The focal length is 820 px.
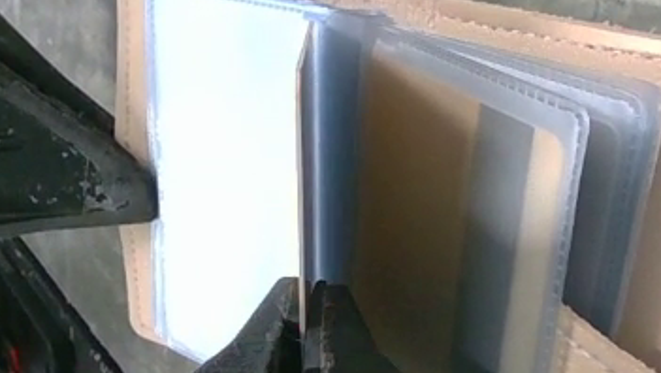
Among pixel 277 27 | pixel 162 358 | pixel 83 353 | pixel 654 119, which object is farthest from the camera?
pixel 83 353

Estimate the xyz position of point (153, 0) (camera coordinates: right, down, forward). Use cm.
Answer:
(-4.2, -4.4, 19.5)

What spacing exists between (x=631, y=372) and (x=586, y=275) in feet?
0.04

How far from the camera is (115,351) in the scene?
328 mm

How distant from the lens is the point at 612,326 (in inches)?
4.31

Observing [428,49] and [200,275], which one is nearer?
[428,49]

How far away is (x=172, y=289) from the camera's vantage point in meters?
0.21

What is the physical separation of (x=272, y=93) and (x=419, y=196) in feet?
0.16

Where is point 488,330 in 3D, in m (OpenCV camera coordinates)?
(0.024, 0.022, 0.122)

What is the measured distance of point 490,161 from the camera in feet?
0.39

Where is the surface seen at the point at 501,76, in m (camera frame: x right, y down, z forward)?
(0.024, -0.016, 0.116)

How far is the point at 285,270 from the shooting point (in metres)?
0.18

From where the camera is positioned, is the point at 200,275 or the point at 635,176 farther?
the point at 200,275

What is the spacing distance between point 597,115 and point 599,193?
0.01m

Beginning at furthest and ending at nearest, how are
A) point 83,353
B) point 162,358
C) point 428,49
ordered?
point 83,353 > point 162,358 > point 428,49

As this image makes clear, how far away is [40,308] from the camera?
0.40 meters

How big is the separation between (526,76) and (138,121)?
0.12 metres

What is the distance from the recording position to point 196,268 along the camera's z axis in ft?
0.67

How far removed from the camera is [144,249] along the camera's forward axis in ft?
0.73

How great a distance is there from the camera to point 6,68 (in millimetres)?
205

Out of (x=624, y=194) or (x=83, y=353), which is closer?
(x=624, y=194)

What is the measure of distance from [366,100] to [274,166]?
3.6 cm

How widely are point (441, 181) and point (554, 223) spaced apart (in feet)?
0.08
